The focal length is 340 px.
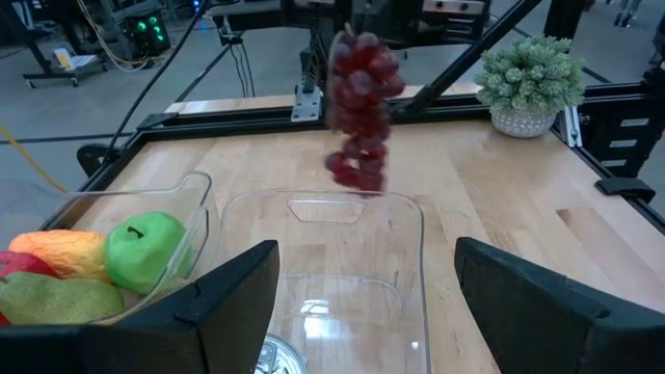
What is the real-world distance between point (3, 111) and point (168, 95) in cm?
153.6

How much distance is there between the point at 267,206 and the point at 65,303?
23.3 cm

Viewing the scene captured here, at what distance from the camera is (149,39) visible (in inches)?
151.98

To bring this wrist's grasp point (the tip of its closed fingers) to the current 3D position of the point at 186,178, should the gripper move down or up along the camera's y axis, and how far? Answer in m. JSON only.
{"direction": "up", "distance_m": 0.038}

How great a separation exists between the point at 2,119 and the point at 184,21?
8.749 feet

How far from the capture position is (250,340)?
0.08 metres

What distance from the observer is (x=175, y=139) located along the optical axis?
0.62 m

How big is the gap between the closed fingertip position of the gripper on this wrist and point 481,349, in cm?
23.5

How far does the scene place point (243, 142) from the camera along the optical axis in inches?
23.46

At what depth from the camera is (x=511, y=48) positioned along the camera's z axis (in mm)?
495

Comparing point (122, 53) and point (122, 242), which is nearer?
point (122, 242)

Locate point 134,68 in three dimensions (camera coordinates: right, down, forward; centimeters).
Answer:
(-230.5, -141.4, 382.2)

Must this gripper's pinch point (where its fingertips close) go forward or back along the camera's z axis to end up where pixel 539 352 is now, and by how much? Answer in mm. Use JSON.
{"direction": "back", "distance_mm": 41}

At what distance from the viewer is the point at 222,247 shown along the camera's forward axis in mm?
397

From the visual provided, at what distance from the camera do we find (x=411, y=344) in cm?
28.9

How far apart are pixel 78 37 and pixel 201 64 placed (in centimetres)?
133.8

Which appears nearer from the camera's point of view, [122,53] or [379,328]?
[379,328]

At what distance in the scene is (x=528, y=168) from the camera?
1.557 ft

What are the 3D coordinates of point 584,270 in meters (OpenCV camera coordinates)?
(0.250, 0.080, 0.335)

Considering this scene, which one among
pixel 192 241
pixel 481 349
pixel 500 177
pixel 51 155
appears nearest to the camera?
pixel 481 349

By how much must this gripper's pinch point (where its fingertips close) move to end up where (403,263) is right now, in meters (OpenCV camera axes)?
(0.063, 0.058, 0.250)

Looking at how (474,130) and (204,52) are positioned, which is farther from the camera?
(204,52)

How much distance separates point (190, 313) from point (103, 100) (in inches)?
151.65

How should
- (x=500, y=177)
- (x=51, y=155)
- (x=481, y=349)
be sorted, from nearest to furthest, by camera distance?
(x=481, y=349), (x=500, y=177), (x=51, y=155)

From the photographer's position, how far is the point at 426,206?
0.43 meters

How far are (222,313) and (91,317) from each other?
11.26 inches

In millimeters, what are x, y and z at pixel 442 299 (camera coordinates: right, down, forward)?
(102, 104, 321)
